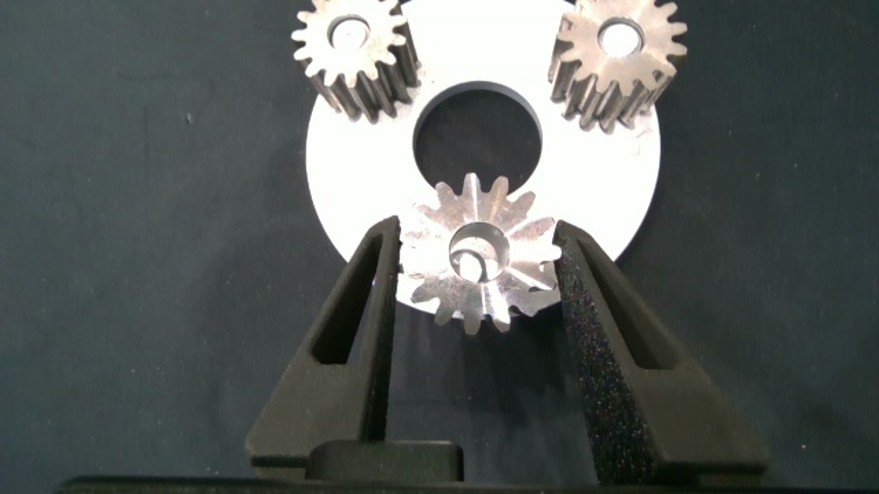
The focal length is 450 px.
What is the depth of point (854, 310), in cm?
16.2
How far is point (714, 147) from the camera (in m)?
0.175
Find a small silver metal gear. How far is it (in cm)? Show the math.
Pixel: (481, 253)
Opposite edges: (480, 190), (480, 320)
Span in pixels = 320 - 190 = 130 px
Physical span ≈ 3.4 cm
Depth = focal length × physical span / span in pixels = 450 × 3.4 / 130 = 11.8 cm
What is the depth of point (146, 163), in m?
0.193
